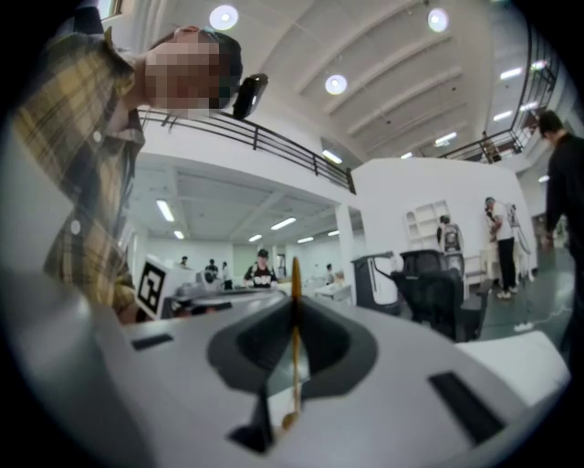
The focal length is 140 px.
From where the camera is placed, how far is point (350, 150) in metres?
4.49

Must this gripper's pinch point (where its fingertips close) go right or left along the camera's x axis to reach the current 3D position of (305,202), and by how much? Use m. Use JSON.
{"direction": "right", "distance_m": 0.248}

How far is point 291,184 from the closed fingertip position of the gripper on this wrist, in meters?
2.21

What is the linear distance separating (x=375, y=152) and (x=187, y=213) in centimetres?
797.7

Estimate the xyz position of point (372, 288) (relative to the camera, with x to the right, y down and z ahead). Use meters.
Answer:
(1.222, 0.943, 1.906)

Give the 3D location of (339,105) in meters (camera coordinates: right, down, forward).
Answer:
(1.565, -4.364, 3.750)

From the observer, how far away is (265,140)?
2.36 m

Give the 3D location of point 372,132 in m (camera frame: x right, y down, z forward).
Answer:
(3.232, -4.021, 4.607)

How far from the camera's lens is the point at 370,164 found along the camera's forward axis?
328.1 cm

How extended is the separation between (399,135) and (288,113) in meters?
5.06

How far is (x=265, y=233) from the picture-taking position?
5.60 metres

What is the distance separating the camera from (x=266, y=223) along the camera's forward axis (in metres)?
4.53

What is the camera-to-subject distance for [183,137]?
1.31 metres

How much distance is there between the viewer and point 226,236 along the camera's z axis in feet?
17.54

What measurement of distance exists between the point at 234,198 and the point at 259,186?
2.382 feet

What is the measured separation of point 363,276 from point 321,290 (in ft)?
2.80

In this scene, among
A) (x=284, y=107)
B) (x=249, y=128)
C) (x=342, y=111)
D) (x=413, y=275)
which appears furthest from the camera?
(x=342, y=111)

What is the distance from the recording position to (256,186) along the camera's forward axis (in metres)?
2.51

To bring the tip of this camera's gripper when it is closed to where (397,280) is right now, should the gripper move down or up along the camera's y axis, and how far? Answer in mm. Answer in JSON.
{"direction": "down", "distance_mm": 302}

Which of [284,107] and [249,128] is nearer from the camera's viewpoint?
[249,128]

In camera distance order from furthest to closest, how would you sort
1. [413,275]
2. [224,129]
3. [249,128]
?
[249,128] > [224,129] > [413,275]

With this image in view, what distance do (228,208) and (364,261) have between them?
3231 mm

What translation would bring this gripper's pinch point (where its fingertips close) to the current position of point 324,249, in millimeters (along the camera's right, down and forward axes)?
(1382, 911, 6312)

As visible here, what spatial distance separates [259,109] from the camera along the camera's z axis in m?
2.57

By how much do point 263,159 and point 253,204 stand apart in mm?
1404

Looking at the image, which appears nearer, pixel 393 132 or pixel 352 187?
pixel 352 187

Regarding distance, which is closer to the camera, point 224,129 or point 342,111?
point 224,129
